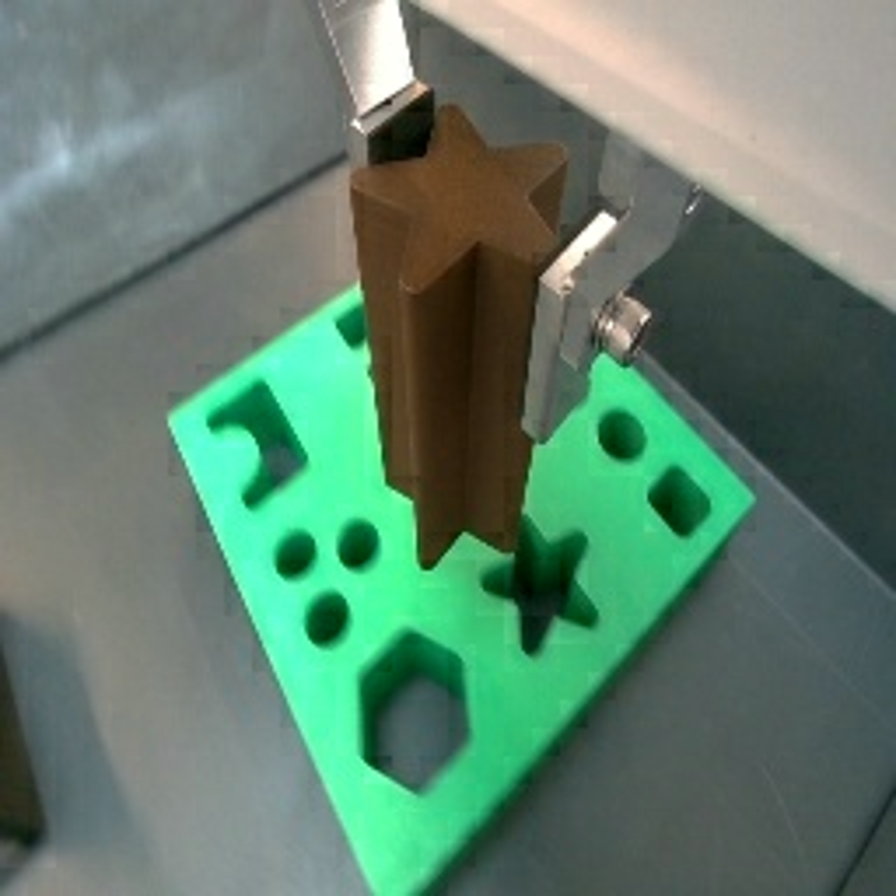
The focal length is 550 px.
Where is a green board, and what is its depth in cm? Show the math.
Location: (628, 502)
Edge pixels: (238, 364), (582, 708)
Size in the image = √((582 - 238)² + (708 - 364)²) = 486 px
True size ≈ 23.3 cm
Depth = focal length × true size / size in the image = 550 × 23.3 / 486 = 26.4 cm
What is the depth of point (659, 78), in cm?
7.1
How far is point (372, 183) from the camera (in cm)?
12.6
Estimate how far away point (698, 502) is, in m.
0.28
